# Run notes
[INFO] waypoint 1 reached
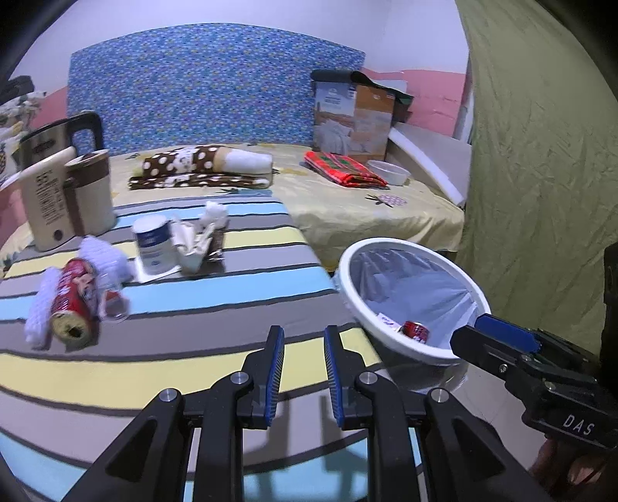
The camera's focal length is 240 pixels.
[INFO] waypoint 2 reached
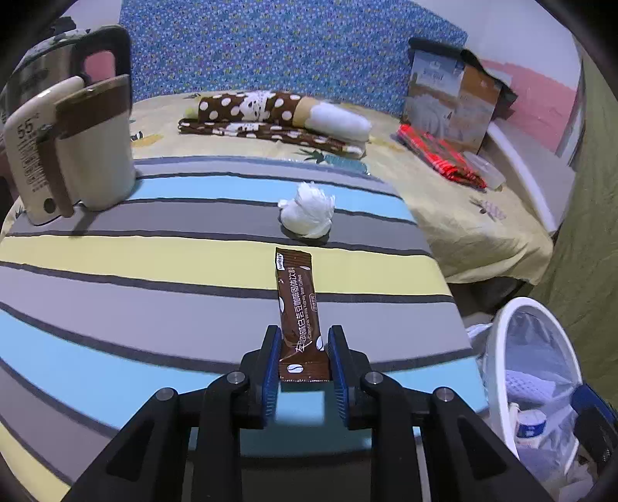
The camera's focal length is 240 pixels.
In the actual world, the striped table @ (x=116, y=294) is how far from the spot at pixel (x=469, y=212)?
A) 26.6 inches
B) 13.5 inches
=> A) 26.6 inches
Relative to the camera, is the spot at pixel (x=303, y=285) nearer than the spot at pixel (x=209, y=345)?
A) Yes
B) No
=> B) No
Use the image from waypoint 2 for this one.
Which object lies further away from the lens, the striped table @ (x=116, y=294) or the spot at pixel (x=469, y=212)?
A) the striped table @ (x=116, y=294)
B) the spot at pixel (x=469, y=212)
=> B) the spot at pixel (x=469, y=212)
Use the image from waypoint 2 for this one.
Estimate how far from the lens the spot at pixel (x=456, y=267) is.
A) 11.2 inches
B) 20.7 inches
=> B) 20.7 inches
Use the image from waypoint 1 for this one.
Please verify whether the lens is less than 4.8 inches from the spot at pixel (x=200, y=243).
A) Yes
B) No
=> B) No
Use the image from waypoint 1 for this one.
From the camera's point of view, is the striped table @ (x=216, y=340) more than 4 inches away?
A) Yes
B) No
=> A) Yes
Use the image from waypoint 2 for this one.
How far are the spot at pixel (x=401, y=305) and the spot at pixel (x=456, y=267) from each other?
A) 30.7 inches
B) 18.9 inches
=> B) 18.9 inches
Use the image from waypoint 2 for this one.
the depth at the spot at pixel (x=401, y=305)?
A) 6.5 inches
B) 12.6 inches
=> A) 6.5 inches
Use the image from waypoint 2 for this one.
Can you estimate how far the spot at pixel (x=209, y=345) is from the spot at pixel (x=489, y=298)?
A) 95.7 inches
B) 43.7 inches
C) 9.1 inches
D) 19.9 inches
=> B) 43.7 inches
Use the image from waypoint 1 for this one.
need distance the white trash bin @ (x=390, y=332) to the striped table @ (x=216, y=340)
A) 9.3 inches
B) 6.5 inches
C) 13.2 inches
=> B) 6.5 inches
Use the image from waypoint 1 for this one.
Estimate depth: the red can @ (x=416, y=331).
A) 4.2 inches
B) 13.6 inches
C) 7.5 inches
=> B) 13.6 inches
